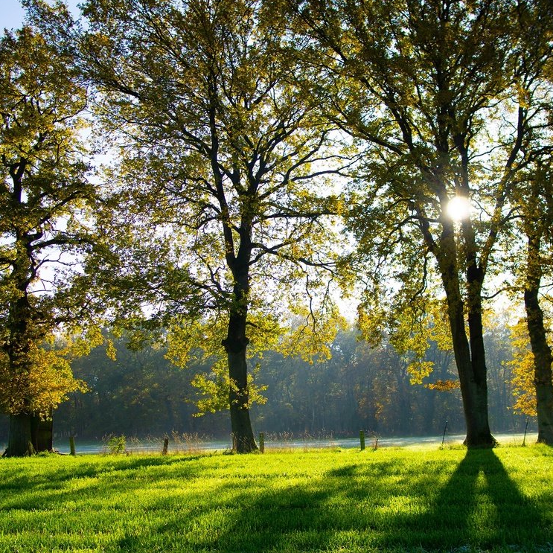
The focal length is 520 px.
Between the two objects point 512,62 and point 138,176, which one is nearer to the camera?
point 512,62

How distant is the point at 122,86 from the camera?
21.6 meters

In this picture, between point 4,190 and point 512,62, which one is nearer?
point 512,62

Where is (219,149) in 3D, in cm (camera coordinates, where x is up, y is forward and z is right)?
(536, 2220, -234)

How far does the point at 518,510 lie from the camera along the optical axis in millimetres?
5675

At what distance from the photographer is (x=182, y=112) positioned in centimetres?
2028

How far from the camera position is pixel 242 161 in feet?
70.7

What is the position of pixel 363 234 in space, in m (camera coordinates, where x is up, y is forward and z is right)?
(1.33, 16.48, 2.80)

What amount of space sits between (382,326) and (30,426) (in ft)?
53.4

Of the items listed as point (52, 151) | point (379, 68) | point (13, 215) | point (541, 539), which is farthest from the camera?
point (52, 151)

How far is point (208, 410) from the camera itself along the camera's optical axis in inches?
847

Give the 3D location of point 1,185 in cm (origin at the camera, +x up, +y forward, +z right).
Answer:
(371, 2225, -1118)

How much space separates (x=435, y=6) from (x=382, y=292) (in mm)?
9672

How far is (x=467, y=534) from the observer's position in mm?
4849

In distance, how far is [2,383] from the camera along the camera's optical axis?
21.1 metres

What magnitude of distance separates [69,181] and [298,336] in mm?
11959

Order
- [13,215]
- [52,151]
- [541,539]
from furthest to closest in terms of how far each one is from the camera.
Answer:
[52,151] → [13,215] → [541,539]

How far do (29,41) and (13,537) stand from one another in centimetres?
2316

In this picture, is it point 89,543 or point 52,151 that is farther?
point 52,151

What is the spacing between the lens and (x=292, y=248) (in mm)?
22839

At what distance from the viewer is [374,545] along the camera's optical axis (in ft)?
15.2

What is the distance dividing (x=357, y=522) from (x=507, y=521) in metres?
1.58

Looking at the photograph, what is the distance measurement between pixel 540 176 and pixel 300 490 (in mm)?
11895
